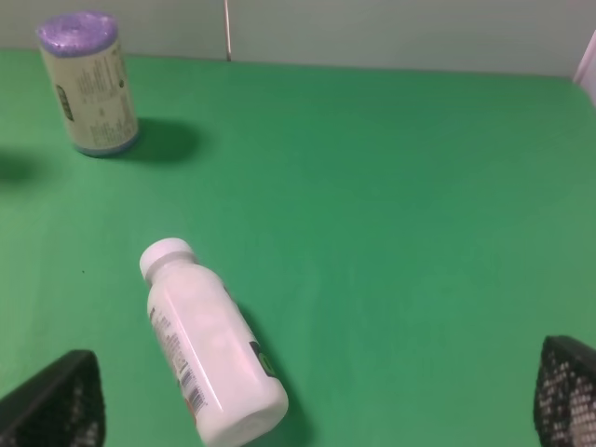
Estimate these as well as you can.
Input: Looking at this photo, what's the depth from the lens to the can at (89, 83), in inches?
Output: 17.8 in
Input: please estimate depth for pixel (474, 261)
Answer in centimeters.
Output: 43.7 cm
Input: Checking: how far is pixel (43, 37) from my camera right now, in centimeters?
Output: 43.4 cm
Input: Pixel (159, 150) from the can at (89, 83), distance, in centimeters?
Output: 8.7 cm
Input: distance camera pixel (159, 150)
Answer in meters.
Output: 0.515 m
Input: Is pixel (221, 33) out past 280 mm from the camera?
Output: Yes
